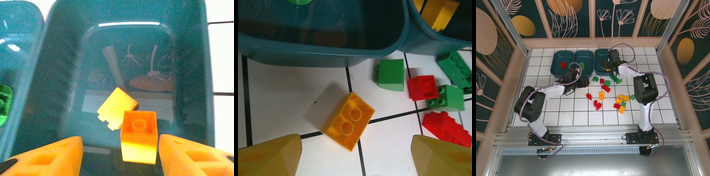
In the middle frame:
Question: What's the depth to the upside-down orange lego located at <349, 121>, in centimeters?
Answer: 14.2 cm.

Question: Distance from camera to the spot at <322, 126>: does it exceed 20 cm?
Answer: No.

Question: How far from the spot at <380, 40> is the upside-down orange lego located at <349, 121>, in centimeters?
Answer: 9.0 cm.

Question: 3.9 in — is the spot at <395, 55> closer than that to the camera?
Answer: No.

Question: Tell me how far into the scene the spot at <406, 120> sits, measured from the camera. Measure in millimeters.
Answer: 196 mm.

